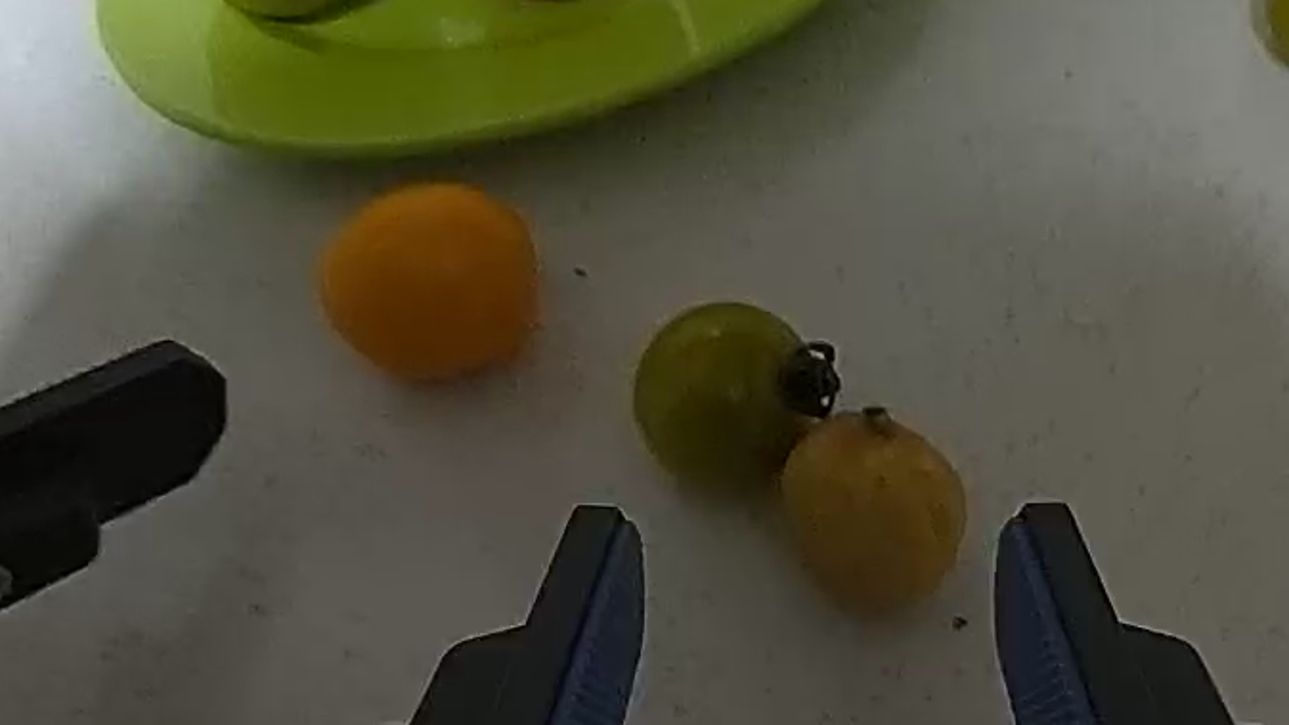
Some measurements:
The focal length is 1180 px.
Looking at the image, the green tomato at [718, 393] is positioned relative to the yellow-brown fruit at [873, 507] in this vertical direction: up.
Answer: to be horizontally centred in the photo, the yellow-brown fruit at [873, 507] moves left.
